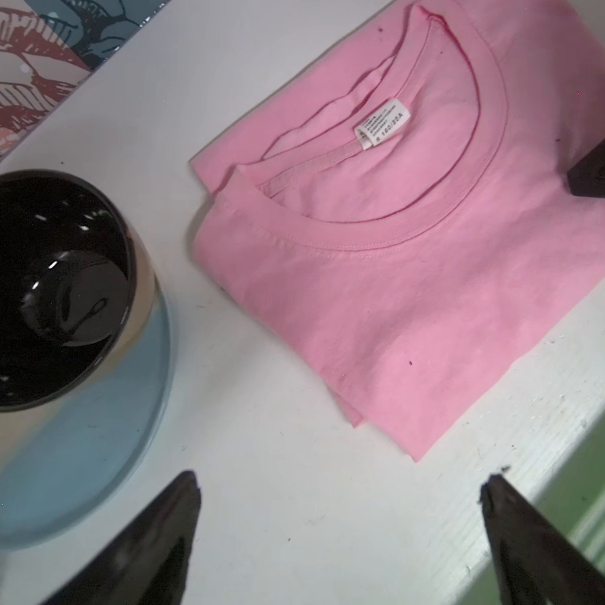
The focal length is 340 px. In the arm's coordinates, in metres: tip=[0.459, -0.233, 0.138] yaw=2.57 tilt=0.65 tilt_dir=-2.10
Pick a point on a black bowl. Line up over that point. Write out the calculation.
Black bowl: pixel (18, 291)
Where the gripper would land: (351, 419)
Error right in the picture ~ -0.189 m
Error up in the picture ~ 0.072 m
Picture right, in the arm's axes = (cos(yaw), sin(yaw)) = (cos(2.57), sin(2.57)) = (-0.841, 0.541)
Picture up, in the arm's axes = (-sin(yaw), cos(yaw)) = (-0.541, -0.841)
Move = error right * picture right + error up * picture up = -0.189 * (-0.841, 0.541) + 0.072 * (-0.541, -0.841) = (0.120, -0.163) m
New position = tip + move = (0.459, -0.233) + (0.120, -0.163) = (0.579, -0.396) m
Distance to move = sqrt(0.120**2 + (-0.163)**2) = 0.202 m
Lined up before the move (within 0.02 m)? 0.202 >= 0.02, so no
